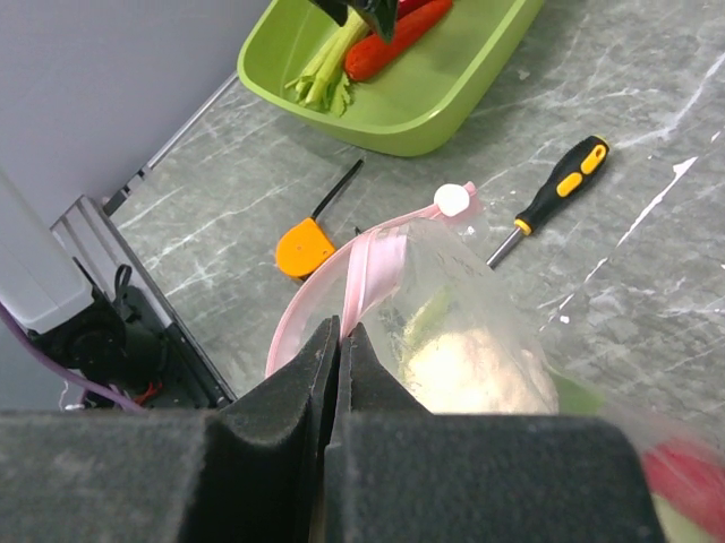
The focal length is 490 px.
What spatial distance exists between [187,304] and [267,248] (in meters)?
0.112

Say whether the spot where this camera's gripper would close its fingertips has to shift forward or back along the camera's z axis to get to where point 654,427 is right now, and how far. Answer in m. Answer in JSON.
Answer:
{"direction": "forward", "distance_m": 0.198}

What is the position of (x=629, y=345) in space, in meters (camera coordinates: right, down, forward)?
(0.203, 0.056, 0.373)

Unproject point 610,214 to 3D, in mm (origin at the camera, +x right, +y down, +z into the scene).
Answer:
(209, -48, 414)

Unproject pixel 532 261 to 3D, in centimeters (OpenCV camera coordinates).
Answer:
(14.7, -0.8, 42.3)

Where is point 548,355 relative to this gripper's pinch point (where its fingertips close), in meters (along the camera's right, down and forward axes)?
(0.154, 0.049, 0.241)

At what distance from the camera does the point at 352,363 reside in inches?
4.12

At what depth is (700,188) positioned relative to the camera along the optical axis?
1.298 feet

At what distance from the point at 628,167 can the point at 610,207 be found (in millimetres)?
41

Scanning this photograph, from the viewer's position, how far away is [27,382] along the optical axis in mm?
585

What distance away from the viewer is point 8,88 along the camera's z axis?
1.802 ft

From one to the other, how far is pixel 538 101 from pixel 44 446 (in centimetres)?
51.8

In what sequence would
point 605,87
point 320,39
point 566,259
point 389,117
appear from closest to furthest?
1. point 566,259
2. point 605,87
3. point 389,117
4. point 320,39

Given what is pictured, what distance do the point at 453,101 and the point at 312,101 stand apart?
0.189 meters

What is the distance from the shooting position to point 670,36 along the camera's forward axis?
45.4cm

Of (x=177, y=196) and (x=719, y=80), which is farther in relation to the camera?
(x=177, y=196)

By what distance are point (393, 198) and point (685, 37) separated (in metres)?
0.306

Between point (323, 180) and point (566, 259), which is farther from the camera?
point (323, 180)

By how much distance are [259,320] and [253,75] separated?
272 millimetres

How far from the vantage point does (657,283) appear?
0.381 m

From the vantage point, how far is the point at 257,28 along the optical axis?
54.9 centimetres

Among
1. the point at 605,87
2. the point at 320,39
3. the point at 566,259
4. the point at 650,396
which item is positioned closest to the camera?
the point at 650,396

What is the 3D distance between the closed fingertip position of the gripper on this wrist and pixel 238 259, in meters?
0.414

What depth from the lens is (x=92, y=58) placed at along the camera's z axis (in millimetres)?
586

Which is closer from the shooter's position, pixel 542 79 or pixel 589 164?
pixel 589 164

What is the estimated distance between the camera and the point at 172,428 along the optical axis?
3.3cm

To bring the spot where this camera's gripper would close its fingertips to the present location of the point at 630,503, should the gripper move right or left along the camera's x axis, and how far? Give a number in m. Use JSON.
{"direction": "right", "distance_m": 0.022}
